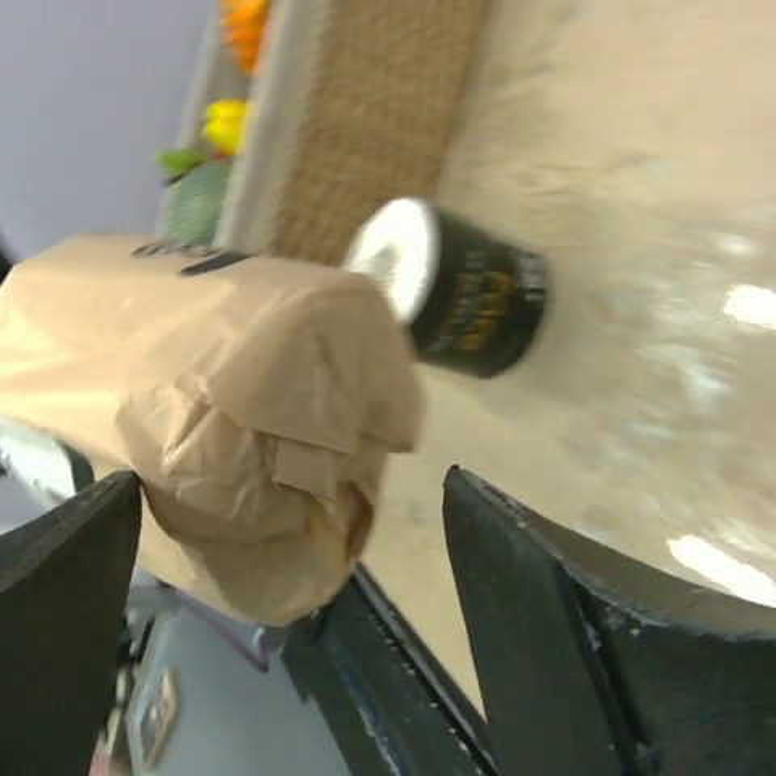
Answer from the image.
**Answer false or true: the green fruit at 199,193 is to the right of the black paper towel roll.**
False.

**If the right side of the image is trimmed away right up to the gripper, is the black paper towel roll removed?**
Yes.

**Would the green fruit at 199,193 have to move leftward in the picture to reach its centre?**
No.

